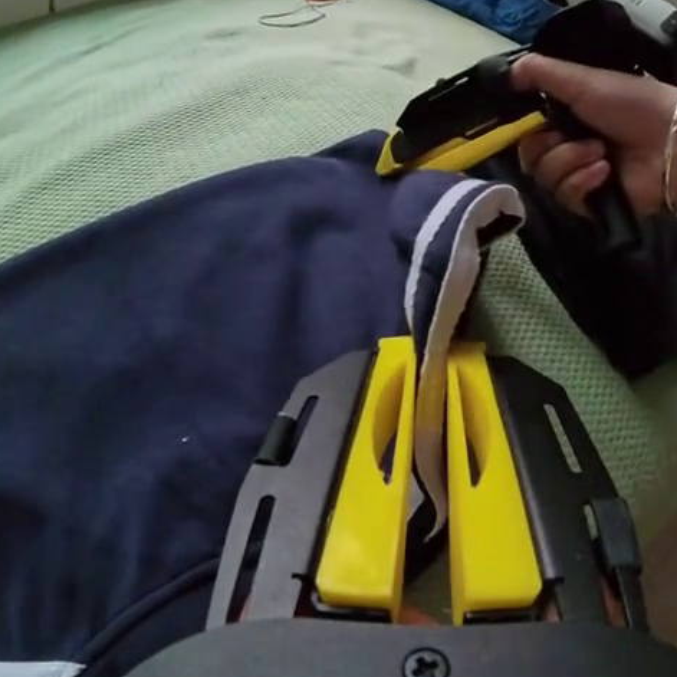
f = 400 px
does the camera sit more than 12 cm from the spot at pixel (x=664, y=360)
(yes/no) Answer: Yes.
Find the distance between the spot at pixel (x=334, y=292) and the camera. Use a full sentence. Answer: The spot at pixel (x=334, y=292) lies at roughly 26.8 cm from the camera.
So is the spot at pixel (x=281, y=131) further from the camera than 25 cm, would you say? (yes/no) Answer: Yes.
If I'm looking through this camera, how far away is the spot at pixel (x=528, y=321)? Use a full sentence. Answer: From the look of it, the spot at pixel (x=528, y=321) is 26.8 cm from the camera.
How distant is the spot at pixel (x=657, y=276) from the spot at pixel (x=528, y=321)? Use a full sentence. Answer: The vector from the spot at pixel (x=528, y=321) to the spot at pixel (x=657, y=276) has a length of 13.6 cm.
For this image, determine the depth of the spot at pixel (x=362, y=263). Use a full sentence. Answer: The estimated depth of the spot at pixel (x=362, y=263) from the camera is 28.0 cm.
